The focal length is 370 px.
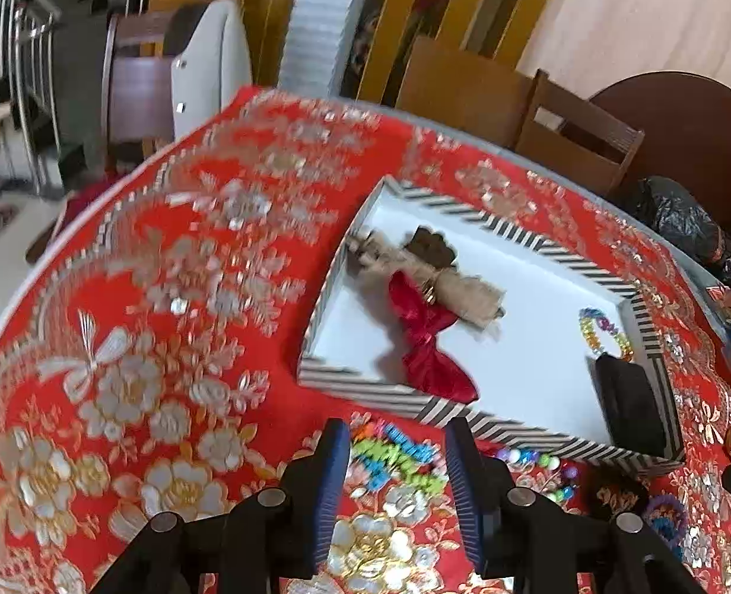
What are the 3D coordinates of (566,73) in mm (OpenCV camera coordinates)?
(627, -758, 901)

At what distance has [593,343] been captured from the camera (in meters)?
0.31

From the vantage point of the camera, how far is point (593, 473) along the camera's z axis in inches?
8.46

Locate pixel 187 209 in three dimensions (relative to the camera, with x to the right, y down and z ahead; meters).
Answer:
(-0.173, -0.088, 0.319)

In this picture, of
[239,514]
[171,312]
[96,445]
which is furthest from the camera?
[171,312]

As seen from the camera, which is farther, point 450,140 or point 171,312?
point 450,140

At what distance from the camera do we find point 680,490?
0.21 metres

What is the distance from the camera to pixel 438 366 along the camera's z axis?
0.23 m

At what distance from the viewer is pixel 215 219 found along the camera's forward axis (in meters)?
0.32

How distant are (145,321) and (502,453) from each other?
0.27 metres

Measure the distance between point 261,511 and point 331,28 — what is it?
3.943 ft

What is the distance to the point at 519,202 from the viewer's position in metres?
0.48

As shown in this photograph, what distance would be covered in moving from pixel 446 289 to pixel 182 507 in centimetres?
23.0

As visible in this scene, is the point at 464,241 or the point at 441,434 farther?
the point at 464,241

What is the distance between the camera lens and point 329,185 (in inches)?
15.37

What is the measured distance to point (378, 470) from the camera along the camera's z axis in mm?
196

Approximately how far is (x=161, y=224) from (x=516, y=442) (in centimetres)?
34.4

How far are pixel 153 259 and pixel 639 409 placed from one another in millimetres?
430

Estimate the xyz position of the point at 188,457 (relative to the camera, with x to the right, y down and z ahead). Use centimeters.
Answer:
(-10.4, 8.8, 17.7)

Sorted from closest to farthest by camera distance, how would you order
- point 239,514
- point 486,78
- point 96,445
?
point 239,514, point 96,445, point 486,78

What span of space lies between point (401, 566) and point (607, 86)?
1.36m

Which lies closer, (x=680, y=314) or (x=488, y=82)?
(x=680, y=314)

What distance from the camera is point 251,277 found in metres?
0.28
